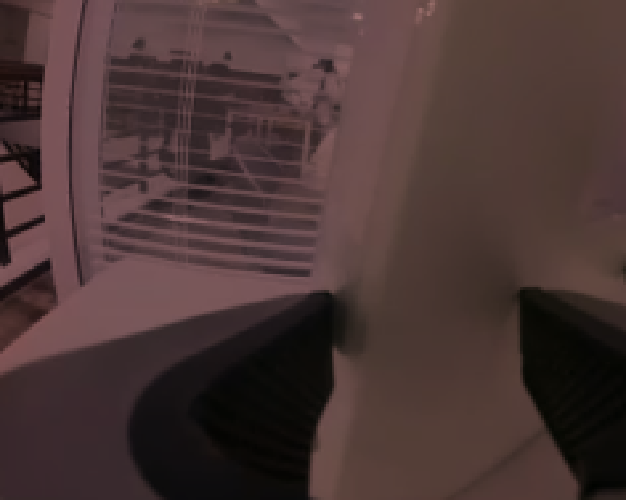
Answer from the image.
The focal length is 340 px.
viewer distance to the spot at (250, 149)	17 inches.
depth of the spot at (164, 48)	15 inches.
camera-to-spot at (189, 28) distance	14 inches.
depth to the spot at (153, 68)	15 inches.
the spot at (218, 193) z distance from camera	18 inches.
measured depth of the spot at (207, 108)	16 inches.
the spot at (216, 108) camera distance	16 inches.
